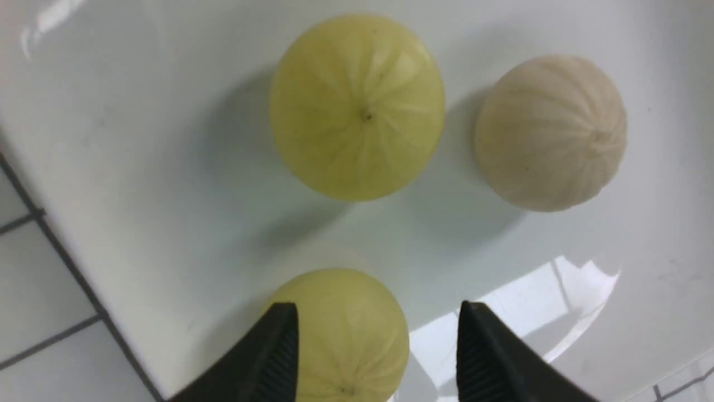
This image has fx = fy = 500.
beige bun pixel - (549,130)
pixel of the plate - (139,139)
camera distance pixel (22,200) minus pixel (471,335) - 5.2 cm
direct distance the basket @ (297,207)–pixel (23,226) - Basket not found
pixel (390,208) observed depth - 18.6 cm
